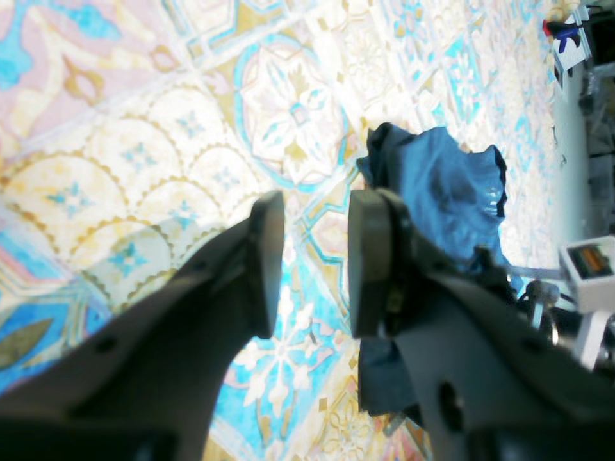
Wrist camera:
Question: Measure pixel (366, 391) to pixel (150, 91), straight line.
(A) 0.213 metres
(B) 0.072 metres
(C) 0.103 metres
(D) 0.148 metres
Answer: A

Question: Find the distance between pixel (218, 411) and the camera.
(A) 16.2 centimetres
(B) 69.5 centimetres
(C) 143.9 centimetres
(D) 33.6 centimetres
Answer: A

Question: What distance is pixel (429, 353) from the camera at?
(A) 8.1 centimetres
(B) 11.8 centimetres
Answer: A

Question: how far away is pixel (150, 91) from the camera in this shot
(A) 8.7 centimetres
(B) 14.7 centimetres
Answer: B

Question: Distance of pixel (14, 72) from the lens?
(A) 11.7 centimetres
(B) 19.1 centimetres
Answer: A

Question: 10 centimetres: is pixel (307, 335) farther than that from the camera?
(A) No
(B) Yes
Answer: B

